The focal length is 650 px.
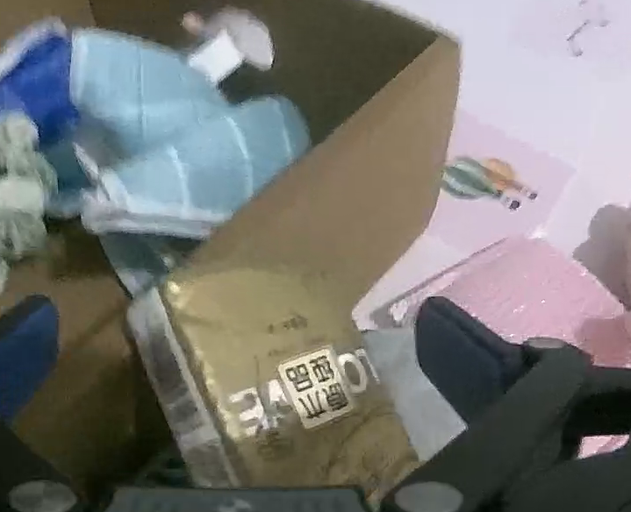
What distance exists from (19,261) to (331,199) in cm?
19.5

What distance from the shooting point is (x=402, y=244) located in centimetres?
33.5

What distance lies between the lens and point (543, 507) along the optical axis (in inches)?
2.37

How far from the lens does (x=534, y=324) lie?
26.0 centimetres

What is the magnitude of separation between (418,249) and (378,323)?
0.187 feet

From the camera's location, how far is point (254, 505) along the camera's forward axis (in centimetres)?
6.2

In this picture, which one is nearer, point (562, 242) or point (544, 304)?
point (544, 304)

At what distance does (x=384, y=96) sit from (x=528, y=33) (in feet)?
1.033

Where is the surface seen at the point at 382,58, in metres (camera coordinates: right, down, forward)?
(0.032, -0.091, 0.292)

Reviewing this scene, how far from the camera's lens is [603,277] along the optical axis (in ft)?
1.135

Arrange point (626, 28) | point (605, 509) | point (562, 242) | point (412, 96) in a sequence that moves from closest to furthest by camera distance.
point (605, 509) → point (412, 96) → point (562, 242) → point (626, 28)

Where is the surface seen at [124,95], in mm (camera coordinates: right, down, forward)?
(-86, -72, 278)

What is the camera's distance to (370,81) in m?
0.303

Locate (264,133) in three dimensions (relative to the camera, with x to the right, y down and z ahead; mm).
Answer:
(-22, -53, 277)

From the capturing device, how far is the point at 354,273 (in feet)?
0.986

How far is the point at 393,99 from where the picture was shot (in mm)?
244

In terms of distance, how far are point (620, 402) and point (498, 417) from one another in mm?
24

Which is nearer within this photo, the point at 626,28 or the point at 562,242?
the point at 562,242

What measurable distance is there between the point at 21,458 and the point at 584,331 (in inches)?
9.28

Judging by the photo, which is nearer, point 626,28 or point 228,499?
point 228,499

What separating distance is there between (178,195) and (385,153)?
84mm

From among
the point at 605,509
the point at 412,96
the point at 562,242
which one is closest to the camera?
the point at 605,509

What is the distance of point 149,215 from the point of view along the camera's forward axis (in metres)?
0.244
